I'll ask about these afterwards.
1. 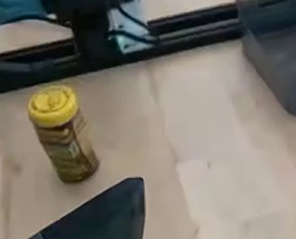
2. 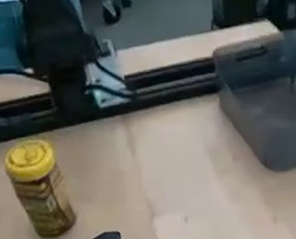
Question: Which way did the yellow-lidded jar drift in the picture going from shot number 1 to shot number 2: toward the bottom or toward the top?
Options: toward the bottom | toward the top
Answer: toward the bottom

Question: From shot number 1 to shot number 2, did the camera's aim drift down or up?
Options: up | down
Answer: up

